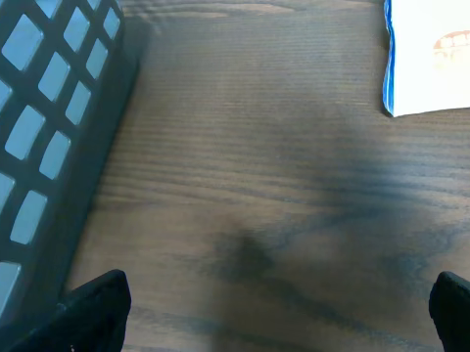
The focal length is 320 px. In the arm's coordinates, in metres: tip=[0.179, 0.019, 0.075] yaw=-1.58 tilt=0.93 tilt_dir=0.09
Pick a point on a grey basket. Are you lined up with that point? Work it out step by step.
Grey basket: at (50, 68)
Spot straight below the gripper: (296, 310)
Gap right in the picture ≈ -0.119 m
Gap up in the picture ≈ 0.109 m
Picture right, in the arm's axes = (cos(yaw), sin(yaw)) = (cos(-1.58), sin(-1.58)) = (-0.009, -1.000)
Picture up, in the arm's axes = (-sin(yaw), cos(yaw)) = (1.000, -0.009)
Move = gap right * picture right + gap up * picture up = -0.119 * (-0.009, -1.000) + 0.109 * (1.000, -0.009) = (0.110, 0.118) m
New position = tip + move = (0.179, 0.019) + (0.110, 0.118) = (0.289, 0.137) m
Length of the move = sqrt(0.110^2 + 0.118^2) = 0.161 m
Lined up (within 0.02 m)? 0.161 >= 0.02, so no
